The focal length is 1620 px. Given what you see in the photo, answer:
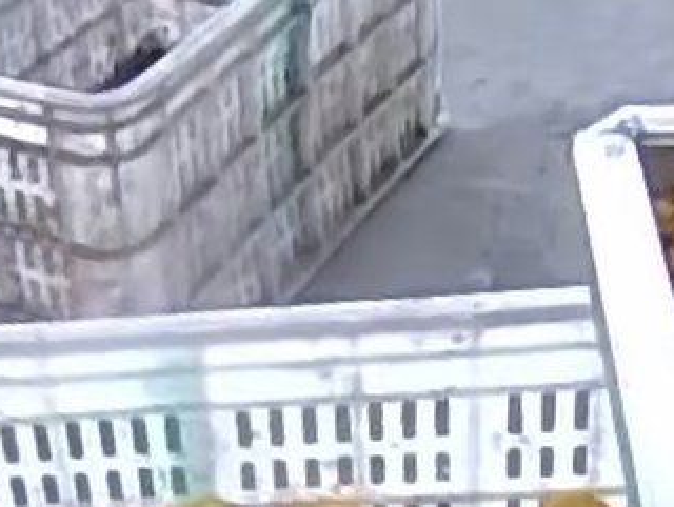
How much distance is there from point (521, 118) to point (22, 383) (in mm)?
832

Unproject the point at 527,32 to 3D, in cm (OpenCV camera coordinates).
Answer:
(19.9, -23.1, 169.8)

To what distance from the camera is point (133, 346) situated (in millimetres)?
819

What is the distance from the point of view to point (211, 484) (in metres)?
0.88

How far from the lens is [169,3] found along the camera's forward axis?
1629 mm

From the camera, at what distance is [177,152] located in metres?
1.11

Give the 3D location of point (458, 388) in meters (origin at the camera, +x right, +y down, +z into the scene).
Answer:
(0.062, 0.070, 0.855)

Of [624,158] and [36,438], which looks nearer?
[624,158]

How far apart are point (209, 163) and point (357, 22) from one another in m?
0.24

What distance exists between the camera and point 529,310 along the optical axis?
83.3 centimetres

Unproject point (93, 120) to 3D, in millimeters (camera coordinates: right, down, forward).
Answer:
(-159, -86, 1044)

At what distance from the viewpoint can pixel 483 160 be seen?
149.1 cm

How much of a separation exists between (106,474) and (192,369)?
8.8 centimetres

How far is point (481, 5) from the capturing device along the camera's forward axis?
1.76 metres

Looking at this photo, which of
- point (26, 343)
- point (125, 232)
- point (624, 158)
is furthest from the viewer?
point (125, 232)

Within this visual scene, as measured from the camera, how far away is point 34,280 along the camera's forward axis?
1.14 meters

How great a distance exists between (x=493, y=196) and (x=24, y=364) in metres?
0.71

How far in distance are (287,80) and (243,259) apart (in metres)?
0.14

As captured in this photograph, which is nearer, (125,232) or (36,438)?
(36,438)

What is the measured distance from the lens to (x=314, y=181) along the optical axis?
1342 millimetres

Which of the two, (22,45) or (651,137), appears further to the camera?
(22,45)

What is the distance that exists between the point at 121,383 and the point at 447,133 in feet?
2.46

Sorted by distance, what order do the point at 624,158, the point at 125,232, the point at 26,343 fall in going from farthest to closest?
the point at 125,232 → the point at 26,343 → the point at 624,158
